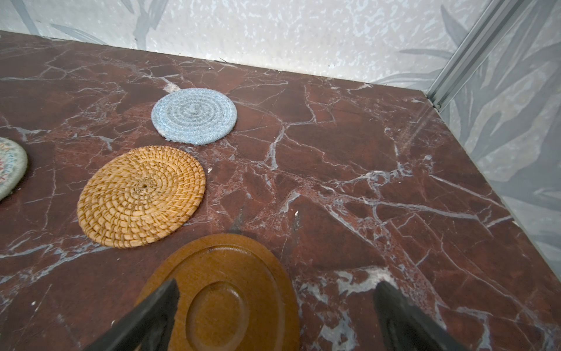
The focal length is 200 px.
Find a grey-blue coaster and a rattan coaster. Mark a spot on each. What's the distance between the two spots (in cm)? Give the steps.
Grey-blue coaster: pixel (193, 115), depth ≈ 25.7 cm
Rattan coaster: pixel (141, 196), depth ≈ 18.2 cm
Offset in the image plane ≈ 9.4 cm
Depth offset = 25.7 − 18.2 = 7.5 cm
Distance = √(offset in the image plane² + depth offset²) = √(9.4² + 7.5²) = 12.0 cm
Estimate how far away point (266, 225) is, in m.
0.18
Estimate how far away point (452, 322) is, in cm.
15.3
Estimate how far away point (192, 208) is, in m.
0.18
